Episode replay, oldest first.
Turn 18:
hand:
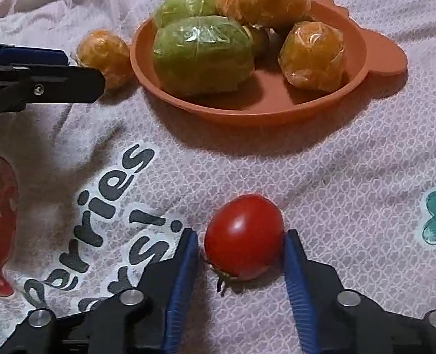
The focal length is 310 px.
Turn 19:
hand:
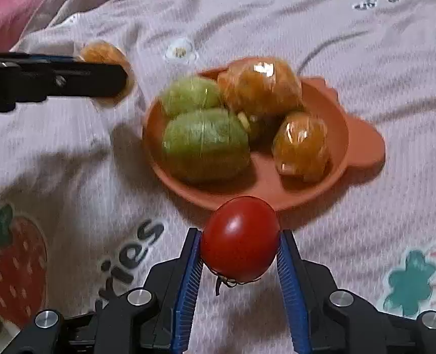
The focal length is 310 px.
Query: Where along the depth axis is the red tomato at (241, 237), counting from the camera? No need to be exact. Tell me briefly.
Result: About 11 cm from the camera.
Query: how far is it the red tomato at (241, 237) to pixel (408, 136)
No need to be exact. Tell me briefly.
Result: Around 15 cm, point to point.
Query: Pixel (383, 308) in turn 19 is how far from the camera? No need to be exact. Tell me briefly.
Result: Roughly 13 cm from the viewpoint.
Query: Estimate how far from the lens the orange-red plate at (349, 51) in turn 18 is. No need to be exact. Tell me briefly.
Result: Estimated at 15 cm.
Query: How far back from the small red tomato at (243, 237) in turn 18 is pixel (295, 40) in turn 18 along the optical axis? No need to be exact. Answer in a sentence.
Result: It's 4 cm farther away.
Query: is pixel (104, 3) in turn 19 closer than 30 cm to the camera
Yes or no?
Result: no
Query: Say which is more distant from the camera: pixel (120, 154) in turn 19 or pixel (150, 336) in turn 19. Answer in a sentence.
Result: The farther one is pixel (120, 154) in turn 19.
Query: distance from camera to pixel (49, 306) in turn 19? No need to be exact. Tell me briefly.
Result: Around 16 cm.
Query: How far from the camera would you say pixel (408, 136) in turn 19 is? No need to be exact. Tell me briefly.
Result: Close to 18 cm.
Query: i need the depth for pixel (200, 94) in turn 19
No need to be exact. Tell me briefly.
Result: Close to 20 cm.
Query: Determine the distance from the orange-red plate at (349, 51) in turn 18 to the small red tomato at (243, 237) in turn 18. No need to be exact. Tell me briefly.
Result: Roughly 12 cm.
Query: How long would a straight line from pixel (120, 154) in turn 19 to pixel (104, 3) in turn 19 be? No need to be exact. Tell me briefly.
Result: Somewhere around 32 cm.
